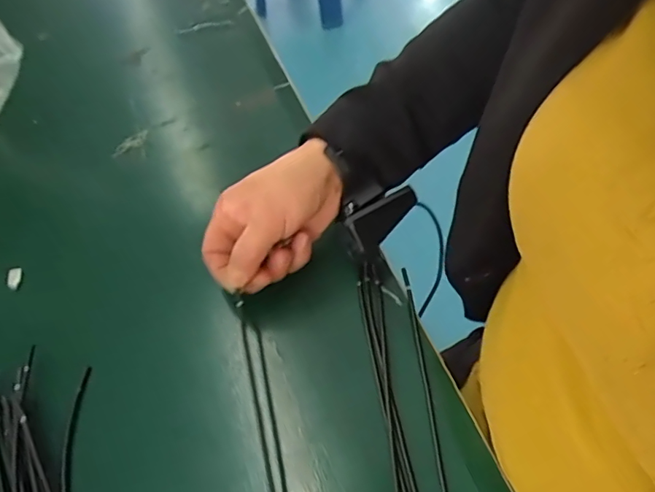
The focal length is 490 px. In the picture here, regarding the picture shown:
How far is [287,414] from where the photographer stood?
32.4cm

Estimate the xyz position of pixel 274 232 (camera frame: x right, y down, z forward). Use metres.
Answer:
(-0.035, -0.009, 0.324)

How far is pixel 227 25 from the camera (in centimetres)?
60.6

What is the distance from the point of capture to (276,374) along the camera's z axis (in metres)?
0.34

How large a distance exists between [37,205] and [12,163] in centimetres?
7.8

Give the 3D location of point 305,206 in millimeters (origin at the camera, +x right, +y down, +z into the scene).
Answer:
(-15, -26, 329)

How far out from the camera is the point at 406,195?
1.199 ft

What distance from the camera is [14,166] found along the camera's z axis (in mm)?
555

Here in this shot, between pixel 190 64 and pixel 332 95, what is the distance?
2.05m

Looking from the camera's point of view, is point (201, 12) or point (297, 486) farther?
point (201, 12)

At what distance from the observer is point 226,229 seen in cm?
34.5

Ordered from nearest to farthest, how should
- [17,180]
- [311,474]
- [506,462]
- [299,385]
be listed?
[506,462], [311,474], [299,385], [17,180]

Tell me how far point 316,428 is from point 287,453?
0.02 m

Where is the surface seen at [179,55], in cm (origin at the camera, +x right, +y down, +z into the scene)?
(-19.1, -24.4, 62.6)

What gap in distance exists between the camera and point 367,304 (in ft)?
1.19

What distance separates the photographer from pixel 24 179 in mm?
575

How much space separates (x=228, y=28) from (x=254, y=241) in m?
0.41

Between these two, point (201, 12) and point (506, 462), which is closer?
point (506, 462)

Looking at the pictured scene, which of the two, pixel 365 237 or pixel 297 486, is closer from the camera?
pixel 297 486

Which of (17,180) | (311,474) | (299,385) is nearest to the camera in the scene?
(311,474)

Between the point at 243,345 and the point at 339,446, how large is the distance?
3.83 inches

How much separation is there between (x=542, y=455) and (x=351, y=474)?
0.378ft

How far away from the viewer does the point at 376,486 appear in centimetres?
30.1
